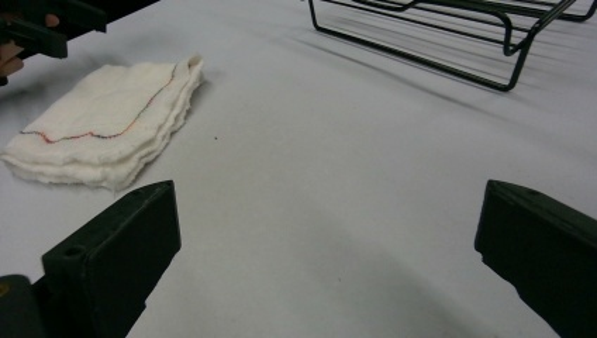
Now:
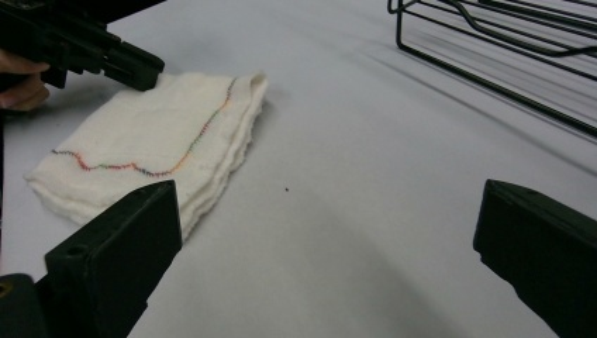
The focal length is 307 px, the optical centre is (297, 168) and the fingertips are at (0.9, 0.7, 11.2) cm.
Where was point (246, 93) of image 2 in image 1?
[185, 71]
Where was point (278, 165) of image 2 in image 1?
[211, 123]
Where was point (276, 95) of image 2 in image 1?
[214, 74]
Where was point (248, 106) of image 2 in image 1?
[187, 81]
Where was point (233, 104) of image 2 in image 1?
[175, 82]
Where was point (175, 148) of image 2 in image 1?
[125, 117]
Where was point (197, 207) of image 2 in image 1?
[142, 156]
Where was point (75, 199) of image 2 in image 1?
[40, 163]
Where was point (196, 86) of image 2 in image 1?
[145, 72]
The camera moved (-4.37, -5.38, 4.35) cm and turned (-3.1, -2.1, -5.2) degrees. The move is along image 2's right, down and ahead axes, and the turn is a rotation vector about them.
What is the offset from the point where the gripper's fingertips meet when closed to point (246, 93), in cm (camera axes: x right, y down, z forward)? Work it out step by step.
Same point in image 1: (185, 71)
Lens distortion: small
With the camera's turn undone = (185, 71) rotated by (3.1, 2.1, 5.2) degrees = (206, 44)
Shift in y = 44 − 93 = -49 px
Pixels from centre = 44 − 168 = -124 px
Depth = (focal length × move down − pixels from centre × move ahead) / shift = (307 × (-5.38) − (-124) × 4.35) / (-49) = (-1651.66 − (-539.4)) / (-49) = -1112.26 / (-49) = 22.7 cm
Right of the camera = (x − centre x) × depth / focal length = (246 − 297) × 22.7 / 307 = -3.8 cm
Down from the camera = (y − centre y) × depth / focal length = (93 − 168) × 22.7 / 307 = -5.5 cm
Offset = (right, down, depth) − fingertips = (-3.8, -5.5, 22.7) − (0.9, 0.7, 11.2) = (-4.7, -6.2, 11.5) cm
Between the fingers? no
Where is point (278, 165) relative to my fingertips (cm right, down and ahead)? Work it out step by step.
Same point in image 1: (211, 123)
Lens distortion: small
With the camera's turn undone = (211, 123) rotated by (3.1, 2.1, 5.2) degrees = (227, 99)
Shift in y = 99 − 165 = -66 px
Pixels from centre = 99 − 168 = -69 px
Depth = (focal length × move down − pixels from centre × move ahead) / shift = (307 × (-5.38) − (-69) × 4.35) / (-66) = (-1651.66 − (-300.15)) / (-66) = -1351.51 / (-66) = 20.5 cm
Right of the camera = (x − centre x) × depth / focal length = (278 − 297) × 20.5 / 307 = -1.3 cm
Down from the camera = (y − centre y) × depth / focal length = (165 − 168) × 20.5 / 307 = -0.2 cm
Offset = (right, down, depth) − fingertips = (-1.3, -0.2, 20.5) − (0.9, 0.7, 11.2) = (-2.2, -0.9, 9.3) cm
Between the fingers? no
